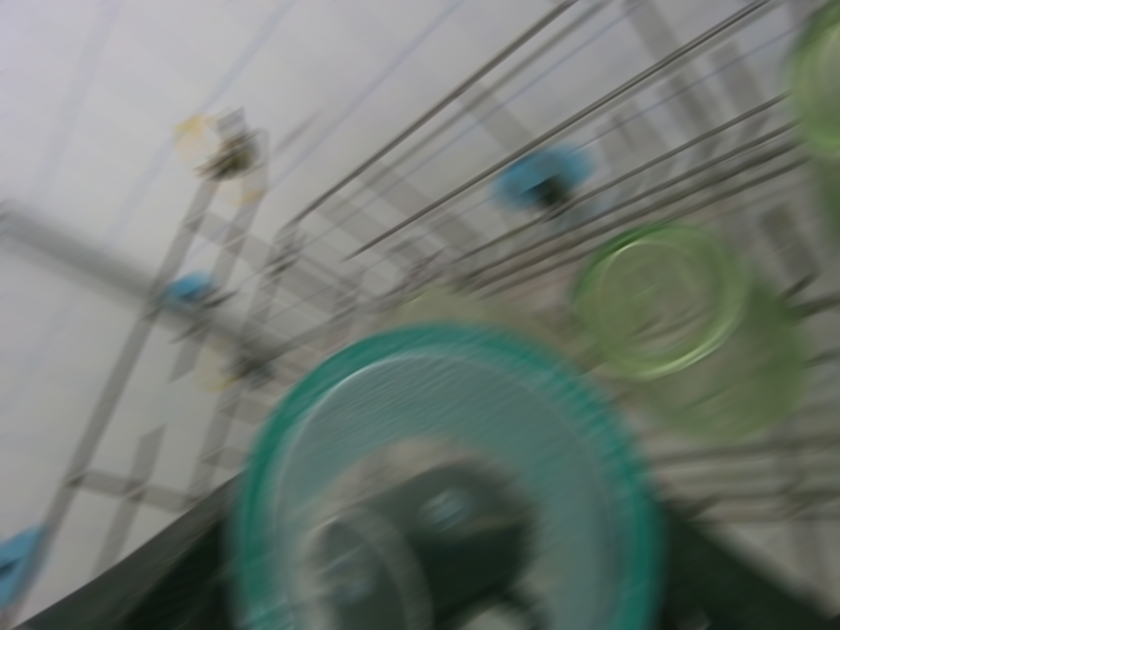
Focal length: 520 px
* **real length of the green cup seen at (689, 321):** 11.3 centimetres.
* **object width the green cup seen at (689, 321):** 6.7 centimetres.
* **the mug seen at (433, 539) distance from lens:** 8.9 centimetres.
